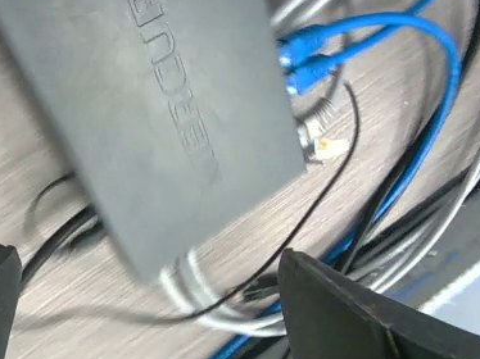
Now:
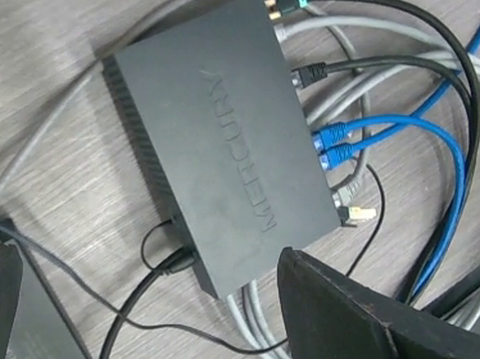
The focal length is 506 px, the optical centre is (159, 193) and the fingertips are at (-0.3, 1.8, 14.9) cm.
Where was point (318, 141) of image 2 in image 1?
[286, 55]
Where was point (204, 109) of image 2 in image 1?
[117, 14]
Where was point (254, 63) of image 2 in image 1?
out of view
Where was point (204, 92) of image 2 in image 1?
out of view
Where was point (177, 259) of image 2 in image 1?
[84, 231]
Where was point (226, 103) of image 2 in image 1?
[152, 3]
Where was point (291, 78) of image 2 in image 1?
out of view
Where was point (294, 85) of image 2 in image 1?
out of view
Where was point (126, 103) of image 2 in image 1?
out of view
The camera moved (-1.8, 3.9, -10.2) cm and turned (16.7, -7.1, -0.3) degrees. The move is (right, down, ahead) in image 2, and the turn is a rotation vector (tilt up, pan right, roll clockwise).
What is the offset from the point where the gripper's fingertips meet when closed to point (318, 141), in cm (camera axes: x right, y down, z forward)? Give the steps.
Same point in image 1: (286, 55)
Lens distortion: small
With the camera's turn undone = (286, 55) rotated by (-16.7, 7.1, 0.3) degrees = (350, 204)
Disparity in y = 204 - 141 = 63 px
Pixels from centre = 204 - 193 = 11 px
Depth = (focal length * move down - pixels from centre * move ahead) / disparity = (506 * 3.9 - 11 * (-10.2)) / 63 = (1973.4 - (-112.2)) / 63 = 2085.6 / 63 = 33.1 cm
Right of the camera = (x - centre x) * depth / focal length = (318 - 159) * 33.1 / 506 = 10.4 cm
Down from the camera = (y - centre y) * depth / focal length = (141 - 193) * 33.1 / 506 = -3.4 cm
From the fingertips = (right, down, depth) - fingertips = (10.4, -3.4, 33.1) - (-0.3, 1.8, 14.9) = (10.7, -5.2, 18.2) cm
Would the fingertips close on that exact spot? no
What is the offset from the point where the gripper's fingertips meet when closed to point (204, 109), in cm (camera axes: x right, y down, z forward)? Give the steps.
Same point in image 1: (117, 14)
Lens distortion: small
With the camera's turn undone = (117, 14) rotated by (-16.7, 7.1, 0.3) degrees = (181, 169)
Disparity in y = 169 - 109 = 60 px
Pixels from centre = 169 - 193 = -24 px
Depth = (focal length * move down - pixels from centre * move ahead) / disparity = (506 * 3.9 - (-24) * (-10.2)) / 60 = (1973.4 - 244.8) / 60 = 1728.6 / 60 = 28.8 cm
Right of the camera = (x - centre x) * depth / focal length = (204 - 159) * 28.8 / 506 = 2.6 cm
Down from the camera = (y - centre y) * depth / focal length = (109 - 193) * 28.8 / 506 = -4.8 cm
From the fingertips = (right, down, depth) - fingertips = (2.6, -4.8, 28.8) - (-0.3, 1.8, 14.9) = (2.9, -6.6, 13.9) cm
Would the fingertips close on that exact spot? no
